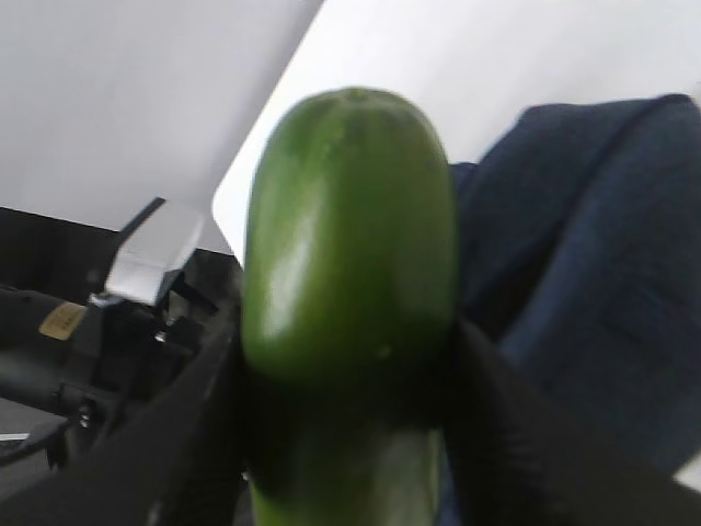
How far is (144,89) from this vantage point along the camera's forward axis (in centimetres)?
62.1

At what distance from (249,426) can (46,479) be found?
4.4 centimetres

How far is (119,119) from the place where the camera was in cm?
63.2

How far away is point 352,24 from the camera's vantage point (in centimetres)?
59.8

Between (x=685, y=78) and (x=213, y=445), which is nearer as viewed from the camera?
(x=213, y=445)

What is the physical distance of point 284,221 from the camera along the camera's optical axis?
88mm

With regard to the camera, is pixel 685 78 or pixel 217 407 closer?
pixel 217 407

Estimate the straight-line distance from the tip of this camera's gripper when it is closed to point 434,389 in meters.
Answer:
0.026

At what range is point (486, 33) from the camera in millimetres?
473

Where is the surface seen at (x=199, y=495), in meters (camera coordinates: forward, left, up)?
(0.074, 0.021, -0.034)

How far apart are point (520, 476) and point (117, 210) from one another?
72.7cm

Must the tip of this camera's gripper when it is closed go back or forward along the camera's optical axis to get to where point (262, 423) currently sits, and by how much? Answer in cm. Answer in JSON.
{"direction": "back", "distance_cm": 2.3}

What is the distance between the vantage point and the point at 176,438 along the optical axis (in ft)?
0.243

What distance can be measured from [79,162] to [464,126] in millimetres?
457

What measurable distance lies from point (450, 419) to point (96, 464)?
6.5 cm

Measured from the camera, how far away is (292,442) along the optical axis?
9.6cm

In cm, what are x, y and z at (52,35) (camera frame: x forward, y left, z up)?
(54.1, 30.1, 20.7)

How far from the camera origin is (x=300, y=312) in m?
0.088

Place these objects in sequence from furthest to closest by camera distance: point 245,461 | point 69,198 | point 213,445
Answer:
1. point 69,198
2. point 245,461
3. point 213,445

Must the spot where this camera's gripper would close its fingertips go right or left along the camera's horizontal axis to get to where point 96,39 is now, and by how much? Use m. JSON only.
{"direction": "left", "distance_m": 0.265}

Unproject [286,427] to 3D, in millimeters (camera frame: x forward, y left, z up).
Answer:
(95, 12, -33)

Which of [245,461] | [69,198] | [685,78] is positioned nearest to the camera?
[245,461]

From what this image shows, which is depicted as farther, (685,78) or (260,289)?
(685,78)

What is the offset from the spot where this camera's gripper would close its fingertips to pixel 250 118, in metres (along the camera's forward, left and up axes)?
(0.590, 0.135, 0.189)

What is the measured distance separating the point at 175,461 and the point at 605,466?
0.054 m

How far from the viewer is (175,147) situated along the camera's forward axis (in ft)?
2.264
